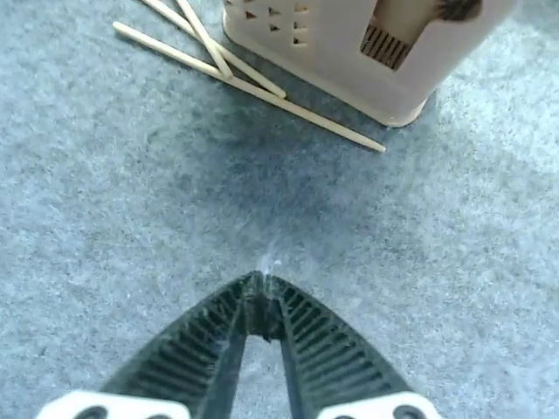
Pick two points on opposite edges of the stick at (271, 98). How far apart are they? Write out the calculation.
Actual size ≈ 19.2 cm
Opposite edges: (113, 25), (384, 151)
Size in pixels = sqrt((384 - 113)^2 + (151 - 25)^2) = 299 px
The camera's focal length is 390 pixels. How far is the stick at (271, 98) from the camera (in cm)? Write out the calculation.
Depth = focal length * actual size / size in pixels = 390 * 19.2 / 299 = 25.0 cm
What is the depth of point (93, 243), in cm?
24.2
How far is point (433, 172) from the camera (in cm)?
25.5
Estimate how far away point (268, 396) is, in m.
0.233
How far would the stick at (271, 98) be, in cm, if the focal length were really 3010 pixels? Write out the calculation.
Depth = focal length * actual size / size in pixels = 3010 * 19.2 / 299 = 193.3 cm
